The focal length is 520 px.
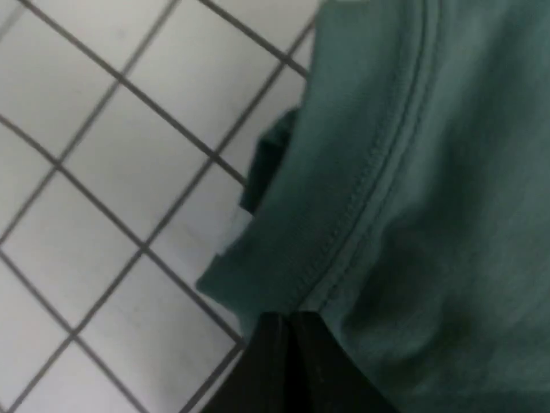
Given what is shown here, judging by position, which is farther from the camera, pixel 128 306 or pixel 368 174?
pixel 128 306

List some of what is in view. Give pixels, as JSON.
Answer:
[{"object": "stitched band", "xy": [350, 221]}]

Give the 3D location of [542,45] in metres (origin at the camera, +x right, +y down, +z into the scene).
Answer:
(0.076, -0.046, 0.149)

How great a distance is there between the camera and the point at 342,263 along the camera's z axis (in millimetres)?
157

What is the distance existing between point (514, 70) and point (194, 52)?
0.350ft

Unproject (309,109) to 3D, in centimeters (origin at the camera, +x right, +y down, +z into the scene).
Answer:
(1.0, -3.0, 15.9)

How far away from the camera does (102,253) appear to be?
19.0 centimetres

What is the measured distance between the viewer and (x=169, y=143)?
18.9 cm

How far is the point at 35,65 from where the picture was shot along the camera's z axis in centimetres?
20.6

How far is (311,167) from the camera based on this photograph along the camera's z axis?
0.16 meters

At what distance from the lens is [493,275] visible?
150 millimetres

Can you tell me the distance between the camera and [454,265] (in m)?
0.15

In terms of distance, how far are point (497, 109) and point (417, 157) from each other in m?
0.03

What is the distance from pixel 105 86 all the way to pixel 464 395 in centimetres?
16.2

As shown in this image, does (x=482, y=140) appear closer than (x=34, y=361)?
Yes

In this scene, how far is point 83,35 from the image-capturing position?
0.659 ft

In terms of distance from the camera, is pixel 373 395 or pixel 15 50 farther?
pixel 15 50

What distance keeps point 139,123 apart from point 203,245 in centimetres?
5.3
